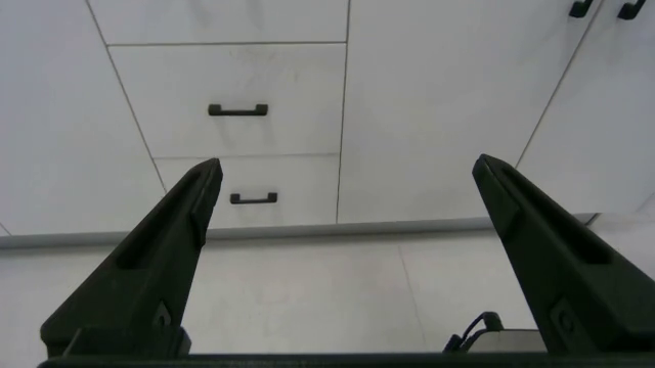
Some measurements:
Between the floor at 306,296 and point 532,254, what's the distance? No need to be exact. Write numbers in words. seventy-three centimetres
Between point 638,258 and point 80,159, what's the distance? No need to be exact. Write numbers in words. one hundred thirty-four centimetres
Between point 50,24 and point 206,40, what's the distance? No need to be exact. Write numbers in words. twenty-two centimetres
Between point 291,338 and point 418,90, what's the distance? No need to be exact. Write numbers in words. fifty-six centimetres
Quick sanity check: the floor at 306,296 more than 50 centimetres out from the camera? True or false? true
Checking: how far is point 638,258 from my camera right now? No need to be exact. Write numbers in words. eighty-eight centimetres
What's the camera depth reading for point 532,254? No need to be exact. Write numbers in words. ten centimetres
